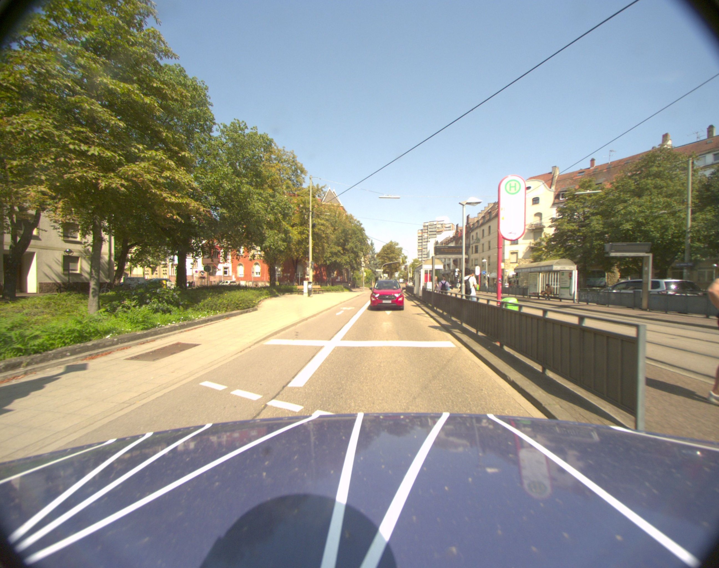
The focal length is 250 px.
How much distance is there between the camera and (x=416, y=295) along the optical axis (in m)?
21.1

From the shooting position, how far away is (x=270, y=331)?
8.01 m

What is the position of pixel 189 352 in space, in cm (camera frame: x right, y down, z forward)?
(-399, 153, 590)

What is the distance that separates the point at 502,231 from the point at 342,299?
16.6 meters

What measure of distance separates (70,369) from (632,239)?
119 feet

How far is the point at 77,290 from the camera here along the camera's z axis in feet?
69.4

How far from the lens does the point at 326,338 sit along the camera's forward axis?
7.46 meters

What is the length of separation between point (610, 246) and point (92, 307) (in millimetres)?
39260

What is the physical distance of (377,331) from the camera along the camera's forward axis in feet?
30.4

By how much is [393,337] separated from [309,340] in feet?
8.73

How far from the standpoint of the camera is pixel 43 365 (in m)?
4.33

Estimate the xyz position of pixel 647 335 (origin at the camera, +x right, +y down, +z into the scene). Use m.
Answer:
(10.07, 1.70, 8.89)

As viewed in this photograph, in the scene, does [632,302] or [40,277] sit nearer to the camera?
[632,302]

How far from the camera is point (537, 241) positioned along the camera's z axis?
45.7m

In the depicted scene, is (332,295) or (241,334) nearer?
(241,334)

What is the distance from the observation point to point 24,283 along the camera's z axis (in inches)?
804

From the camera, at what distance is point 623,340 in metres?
8.03

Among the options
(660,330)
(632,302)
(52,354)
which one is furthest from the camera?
(632,302)

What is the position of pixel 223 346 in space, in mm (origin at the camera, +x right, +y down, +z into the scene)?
(-3752, 1625, 6897)

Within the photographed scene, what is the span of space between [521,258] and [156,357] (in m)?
54.4

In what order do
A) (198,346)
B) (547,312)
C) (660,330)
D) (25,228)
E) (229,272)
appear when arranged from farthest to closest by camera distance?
(229,272) → (25,228) → (547,312) → (660,330) → (198,346)

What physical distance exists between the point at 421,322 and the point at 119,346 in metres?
9.89

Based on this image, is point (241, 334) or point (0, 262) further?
point (0, 262)
